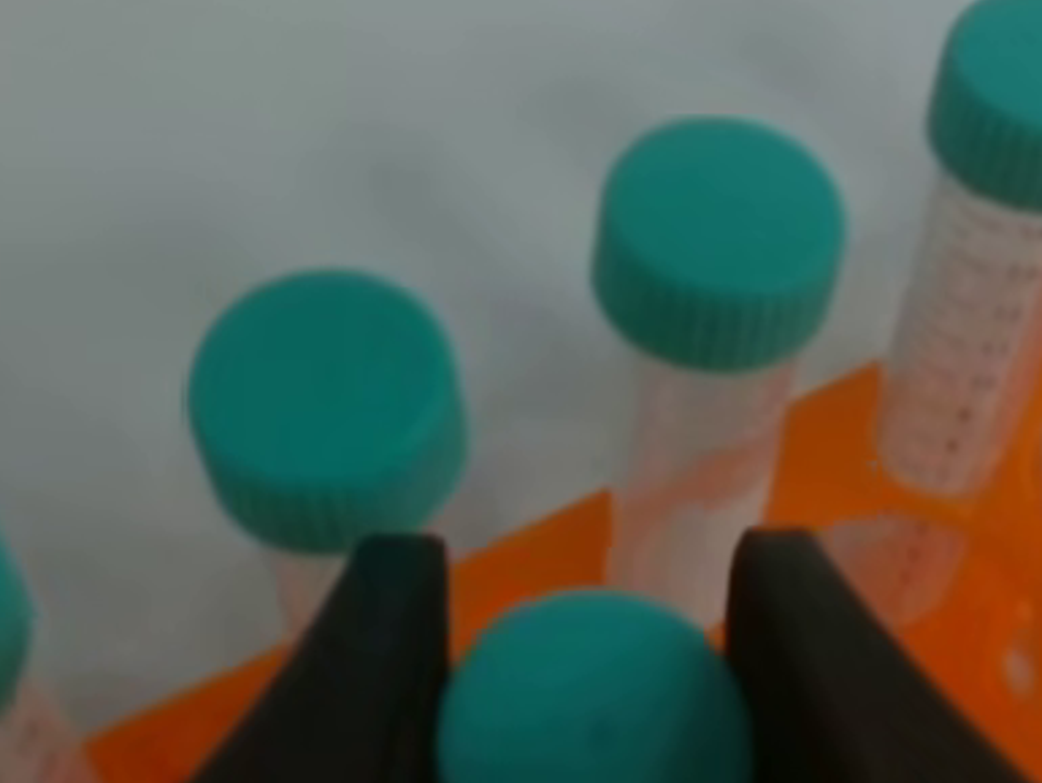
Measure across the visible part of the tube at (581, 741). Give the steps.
Actual size ≈ 1.9 cm
Opposite edges: (437, 741), (748, 741)
Size in pixels = 748 - 437 = 311 px
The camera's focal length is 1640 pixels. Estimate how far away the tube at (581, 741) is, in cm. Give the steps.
Depth = focal length × actual size / size in pixels = 1640 × 1.9 / 311 = 10.0 cm
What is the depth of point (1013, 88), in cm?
13.6
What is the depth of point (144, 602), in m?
0.257
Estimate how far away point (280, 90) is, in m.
0.326
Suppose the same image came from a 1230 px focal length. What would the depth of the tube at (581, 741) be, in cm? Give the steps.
Depth = focal length × actual size / size in pixels = 1230 × 1.9 / 311 = 7.5 cm
